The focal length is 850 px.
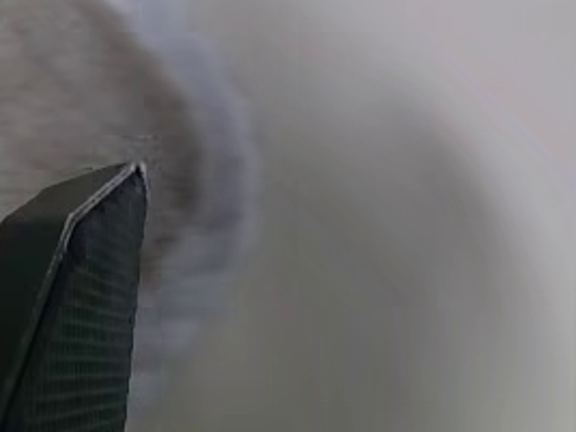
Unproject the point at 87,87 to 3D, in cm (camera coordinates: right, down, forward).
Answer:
(-3.1, -2.0, 12.8)

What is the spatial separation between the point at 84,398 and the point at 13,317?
11mm

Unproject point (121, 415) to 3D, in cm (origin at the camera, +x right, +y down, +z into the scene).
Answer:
(-1.6, 1.9, 8.5)

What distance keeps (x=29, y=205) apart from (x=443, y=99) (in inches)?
4.19

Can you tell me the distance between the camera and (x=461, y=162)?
162 mm

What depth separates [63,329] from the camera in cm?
7.0

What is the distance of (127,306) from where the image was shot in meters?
0.090

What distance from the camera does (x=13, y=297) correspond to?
0.069 m

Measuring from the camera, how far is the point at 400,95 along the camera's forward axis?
6.46 inches

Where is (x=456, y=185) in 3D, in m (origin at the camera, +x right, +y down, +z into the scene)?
(0.031, -0.006, 0.159)

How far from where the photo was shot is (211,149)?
5.34 inches

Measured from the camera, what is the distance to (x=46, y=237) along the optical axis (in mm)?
75

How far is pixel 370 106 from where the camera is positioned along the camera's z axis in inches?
6.25

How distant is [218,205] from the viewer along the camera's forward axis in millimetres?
132
